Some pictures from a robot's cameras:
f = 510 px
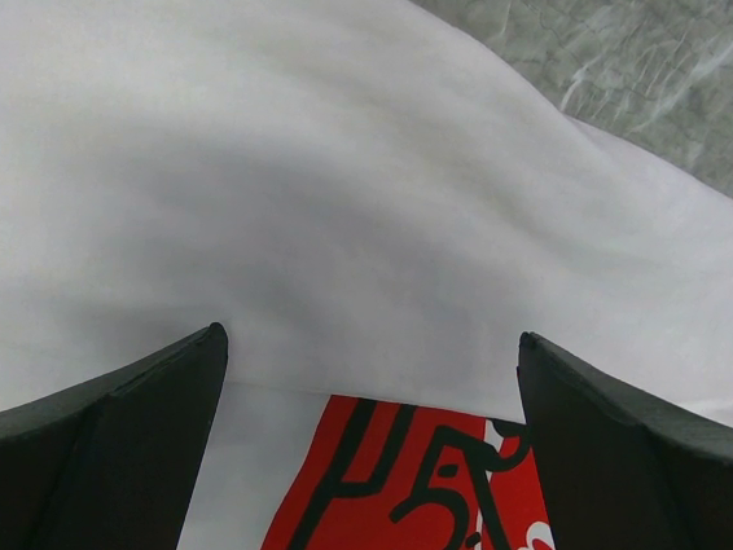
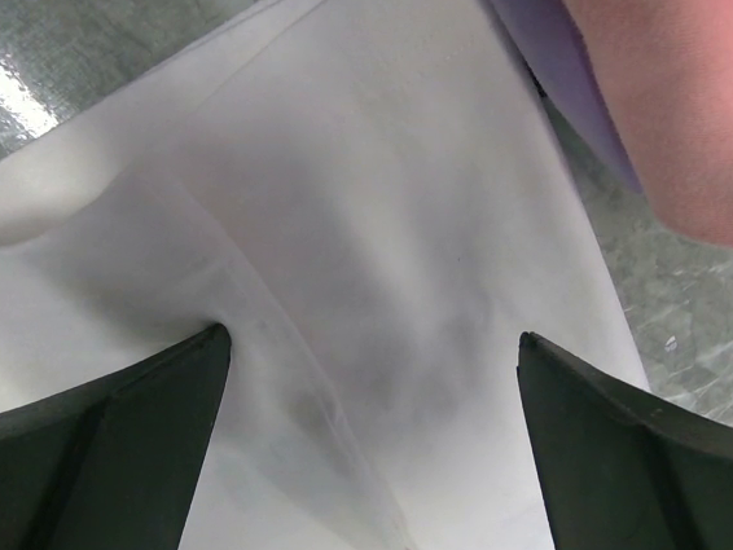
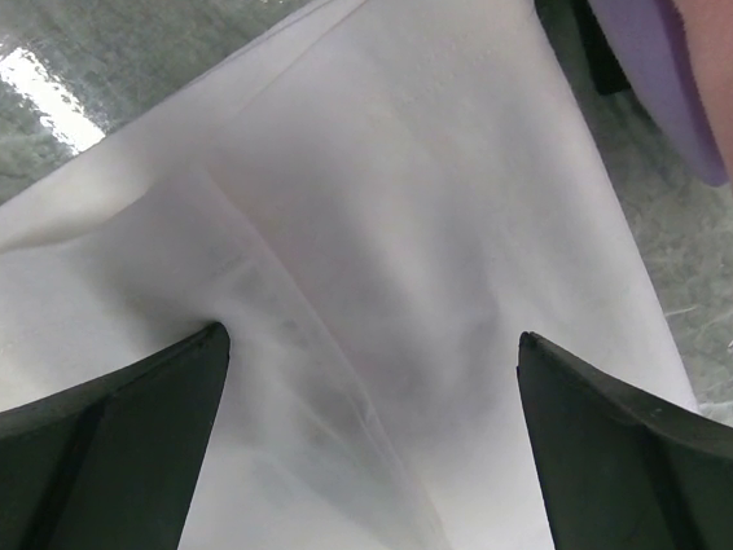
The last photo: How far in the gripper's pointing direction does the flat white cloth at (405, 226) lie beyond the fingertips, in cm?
About 3 cm.
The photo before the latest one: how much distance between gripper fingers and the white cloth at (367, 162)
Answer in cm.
5 cm in a straight line.
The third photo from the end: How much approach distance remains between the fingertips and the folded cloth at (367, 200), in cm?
5 cm.
